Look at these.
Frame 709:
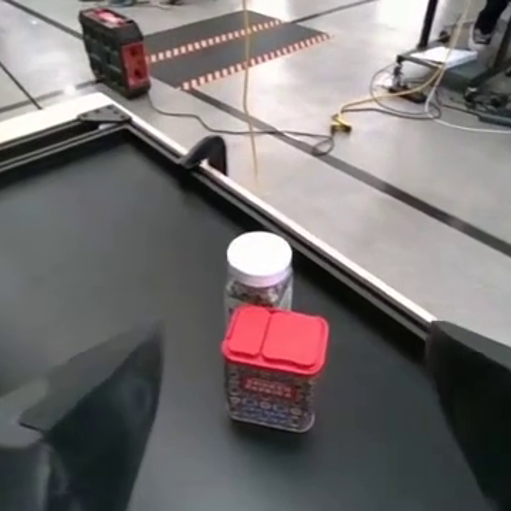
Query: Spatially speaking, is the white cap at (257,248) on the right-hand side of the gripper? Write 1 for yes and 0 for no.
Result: 0
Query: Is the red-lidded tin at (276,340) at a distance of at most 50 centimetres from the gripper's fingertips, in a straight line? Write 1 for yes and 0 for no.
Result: 1
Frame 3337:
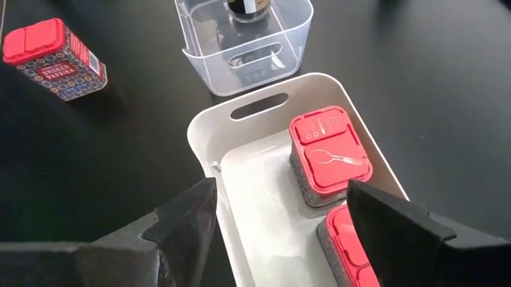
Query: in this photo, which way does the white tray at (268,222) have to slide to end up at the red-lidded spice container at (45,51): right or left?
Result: left
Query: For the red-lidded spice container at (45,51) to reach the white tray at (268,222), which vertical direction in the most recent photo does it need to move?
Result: down
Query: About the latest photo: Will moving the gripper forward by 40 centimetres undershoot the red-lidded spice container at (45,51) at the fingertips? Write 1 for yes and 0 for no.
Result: 0
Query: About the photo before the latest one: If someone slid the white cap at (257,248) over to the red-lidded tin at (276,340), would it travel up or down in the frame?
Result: down
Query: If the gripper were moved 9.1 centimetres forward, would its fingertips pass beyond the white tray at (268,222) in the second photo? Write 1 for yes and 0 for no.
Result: 0
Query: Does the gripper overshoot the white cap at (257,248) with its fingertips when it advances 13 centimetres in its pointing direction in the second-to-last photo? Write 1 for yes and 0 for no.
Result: 0
